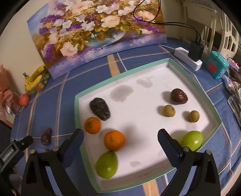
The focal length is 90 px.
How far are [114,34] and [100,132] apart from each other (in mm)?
357

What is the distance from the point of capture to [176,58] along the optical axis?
27.4cm

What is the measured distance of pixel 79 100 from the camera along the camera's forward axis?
0.763 feet

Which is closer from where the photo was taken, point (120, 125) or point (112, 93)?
point (120, 125)

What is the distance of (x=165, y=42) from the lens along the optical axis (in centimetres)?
33.6

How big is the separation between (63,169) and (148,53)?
0.39 meters

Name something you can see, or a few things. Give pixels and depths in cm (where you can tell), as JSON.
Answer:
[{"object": "white tray", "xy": [96, 86], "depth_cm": 22.8}, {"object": "power strip", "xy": [188, 58], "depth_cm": 23.1}, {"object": "flower painting", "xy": [96, 31], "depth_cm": 27.5}, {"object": "teal box", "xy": [217, 67]}]

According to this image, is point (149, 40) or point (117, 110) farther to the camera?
point (149, 40)

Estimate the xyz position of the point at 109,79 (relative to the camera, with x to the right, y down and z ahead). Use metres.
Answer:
(-0.028, -0.061, 0.226)

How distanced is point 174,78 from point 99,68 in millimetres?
248

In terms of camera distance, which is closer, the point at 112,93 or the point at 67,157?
the point at 67,157

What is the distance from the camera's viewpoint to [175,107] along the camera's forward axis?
181 mm

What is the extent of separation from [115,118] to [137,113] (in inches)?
1.91

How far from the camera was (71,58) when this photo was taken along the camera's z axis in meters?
0.33

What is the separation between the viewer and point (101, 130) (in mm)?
191

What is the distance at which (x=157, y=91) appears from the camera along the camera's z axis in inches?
8.30

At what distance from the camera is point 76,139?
8.4 cm

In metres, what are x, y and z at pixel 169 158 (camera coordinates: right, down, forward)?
(0.049, 0.054, 0.070)
